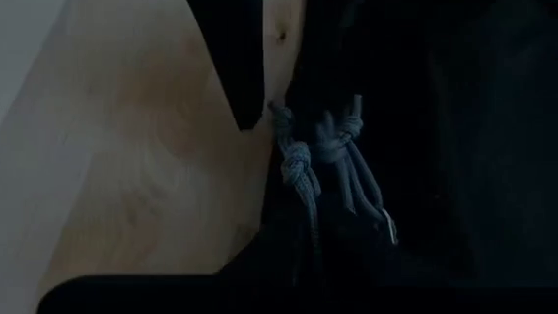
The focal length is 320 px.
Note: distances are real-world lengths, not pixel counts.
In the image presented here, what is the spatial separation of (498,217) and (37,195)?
291 mm

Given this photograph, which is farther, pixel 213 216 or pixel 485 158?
pixel 485 158

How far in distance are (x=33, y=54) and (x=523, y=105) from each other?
0.339 metres

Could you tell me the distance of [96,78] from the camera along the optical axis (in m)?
0.173

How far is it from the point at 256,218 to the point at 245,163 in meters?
0.035

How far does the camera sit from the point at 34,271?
0.152 m

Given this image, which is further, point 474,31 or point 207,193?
point 474,31

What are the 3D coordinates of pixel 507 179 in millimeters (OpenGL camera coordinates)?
(173, -17, -242)

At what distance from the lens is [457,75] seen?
0.254m

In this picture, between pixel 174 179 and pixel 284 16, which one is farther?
pixel 284 16

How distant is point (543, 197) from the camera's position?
0.242 metres

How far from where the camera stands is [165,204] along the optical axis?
0.179m

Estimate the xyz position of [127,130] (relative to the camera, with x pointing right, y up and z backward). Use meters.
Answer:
(-0.084, 0.014, -0.176)

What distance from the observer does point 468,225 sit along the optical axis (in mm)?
229

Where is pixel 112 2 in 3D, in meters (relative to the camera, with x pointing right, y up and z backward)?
(-0.097, 0.090, -0.182)

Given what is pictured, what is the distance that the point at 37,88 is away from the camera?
162 millimetres

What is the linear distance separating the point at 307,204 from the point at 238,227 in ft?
0.354

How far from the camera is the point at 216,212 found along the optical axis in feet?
0.620

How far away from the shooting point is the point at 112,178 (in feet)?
0.559

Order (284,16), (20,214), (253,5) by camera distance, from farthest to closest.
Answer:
(284,16)
(20,214)
(253,5)

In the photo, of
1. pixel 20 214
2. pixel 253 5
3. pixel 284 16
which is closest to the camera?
pixel 253 5

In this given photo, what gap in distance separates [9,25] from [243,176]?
0.479 feet

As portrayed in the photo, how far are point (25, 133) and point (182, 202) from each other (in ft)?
0.280
